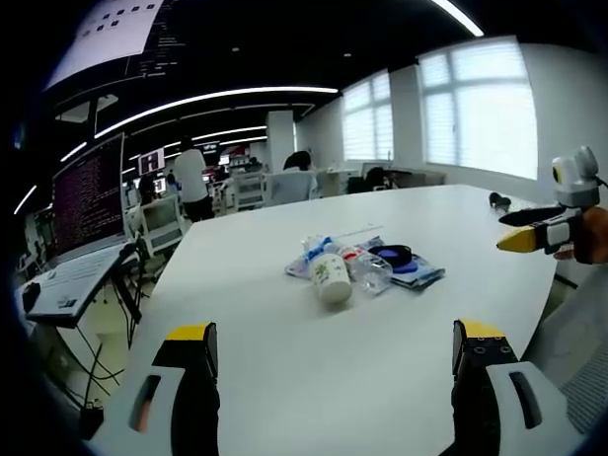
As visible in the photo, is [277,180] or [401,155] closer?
[277,180]

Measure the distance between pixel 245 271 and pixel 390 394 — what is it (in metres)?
0.41

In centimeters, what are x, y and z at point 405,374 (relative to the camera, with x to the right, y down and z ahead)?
(11.8, 17.9, 18.6)

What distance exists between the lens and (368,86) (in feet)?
10.95

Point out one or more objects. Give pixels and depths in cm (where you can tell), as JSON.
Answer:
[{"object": "white cup", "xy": [330, 278], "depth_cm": 32.9}, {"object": "table", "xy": [288, 358], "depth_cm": 24.2}, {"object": "clear plastic bottle", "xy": [365, 271]}]

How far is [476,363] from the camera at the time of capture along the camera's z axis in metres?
0.05

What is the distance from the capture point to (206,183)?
9.926 ft

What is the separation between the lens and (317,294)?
14.81 inches

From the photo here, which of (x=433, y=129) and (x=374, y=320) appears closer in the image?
(x=374, y=320)

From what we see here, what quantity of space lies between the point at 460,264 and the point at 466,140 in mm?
2476

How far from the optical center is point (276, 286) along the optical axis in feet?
1.36

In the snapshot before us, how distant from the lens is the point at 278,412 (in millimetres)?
164

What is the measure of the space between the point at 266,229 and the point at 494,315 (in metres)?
0.74

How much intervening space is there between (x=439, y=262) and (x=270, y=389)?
0.44m

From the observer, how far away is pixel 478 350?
57 millimetres

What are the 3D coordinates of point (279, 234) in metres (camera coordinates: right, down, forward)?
(-0.083, 0.022, 0.716)

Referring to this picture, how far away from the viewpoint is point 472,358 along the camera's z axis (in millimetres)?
54

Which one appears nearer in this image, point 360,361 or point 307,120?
point 360,361
